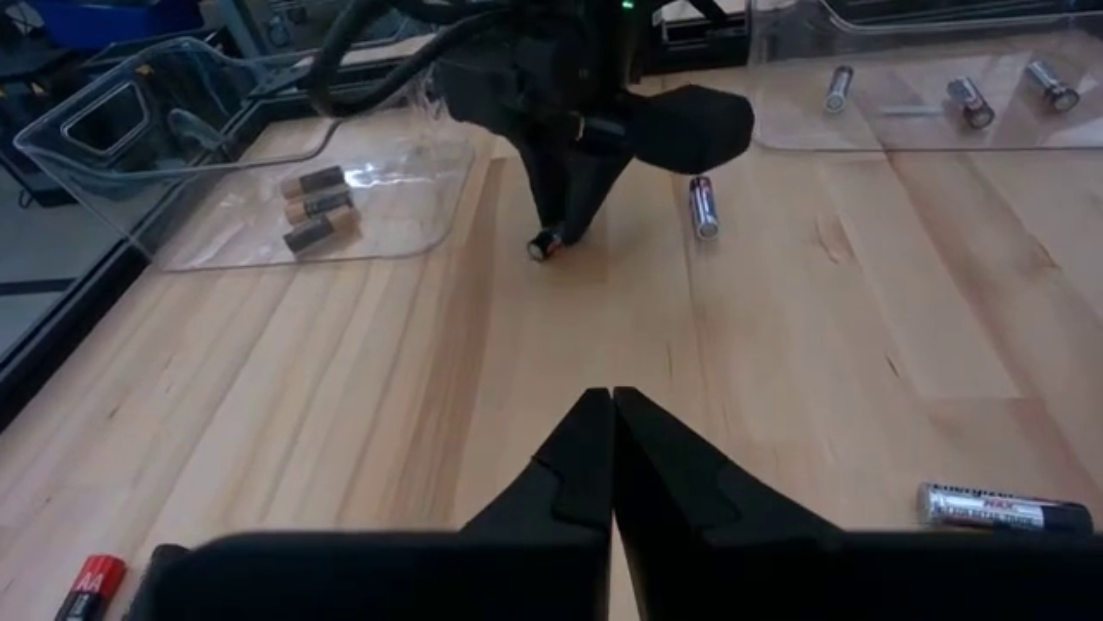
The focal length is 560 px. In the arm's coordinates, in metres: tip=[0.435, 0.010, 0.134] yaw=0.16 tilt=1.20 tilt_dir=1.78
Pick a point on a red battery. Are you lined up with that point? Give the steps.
Red battery: at (100, 575)
Spot straight below the gripper: below the image
Offset right in the image ≈ -0.217 m
Offset up in the image ≈ 0.031 m
Image right, in the arm's axes = (cos(yaw), sin(yaw)) = (cos(0.16), sin(0.16)) = (0.987, 0.159)
Image up, in the arm's axes = (-sin(yaw), cos(yaw)) = (-0.159, 0.987)
Move = offset right * image right + offset up * image up = -0.217 * (0.987, 0.159) + 0.031 * (-0.159, 0.987) = (-0.219, -0.004) m
Goal = tip + move = (0.435, 0.010) + (-0.219, -0.004) = (0.216, 0.006) m
Length of the move = sqrt((-0.219)^2 + (-0.004)^2) = 0.219 m
Lined up (within 0.02 m)? 0.219 >= 0.02, so no
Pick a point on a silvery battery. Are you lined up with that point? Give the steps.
Silvery battery: at (702, 199)
Spot straight below the gripper: below the image
Offset right in the image ≈ 0.068 m
Offset up in the image ≈ 0.235 m
Image right, in the arm's axes = (cos(yaw), sin(yaw)) = (cos(0.16), sin(0.16)) = (0.987, 0.159)
Image up, in the arm's axes = (-sin(yaw), cos(yaw)) = (-0.159, 0.987)
Move = offset right * image right + offset up * image up = 0.068 * (0.987, 0.159) + 0.235 * (-0.159, 0.987) = (0.030, 0.243) m
Goal = tip + move = (0.435, 0.010) + (0.030, 0.243) = (0.465, 0.253) m
Length of the move = sqrt(0.030^2 + 0.243^2) = 0.245 m
Lined up (within 0.02 m)? 0.245 >= 0.02, so no
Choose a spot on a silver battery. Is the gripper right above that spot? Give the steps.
Silver battery: at (845, 71)
Spot straight below the gripper: below the image
Offset right in the image ≈ 0.201 m
Offset up in the image ≈ 0.364 m
Image right, in the arm's axes = (cos(yaw), sin(yaw)) = (cos(0.16), sin(0.16)) = (0.987, 0.159)
Image up, in the arm's axes = (-sin(yaw), cos(yaw)) = (-0.159, 0.987)
Move = offset right * image right + offset up * image up = 0.201 * (0.987, 0.159) + 0.364 * (-0.159, 0.987) = (0.141, 0.391) m
Goal = tip + move = (0.435, 0.010) + (0.141, 0.391) = (0.576, 0.401) m
Length of the move = sqrt(0.141^2 + 0.391^2) = 0.416 m
Lined up (within 0.02 m)? 0.416 >= 0.02, so no
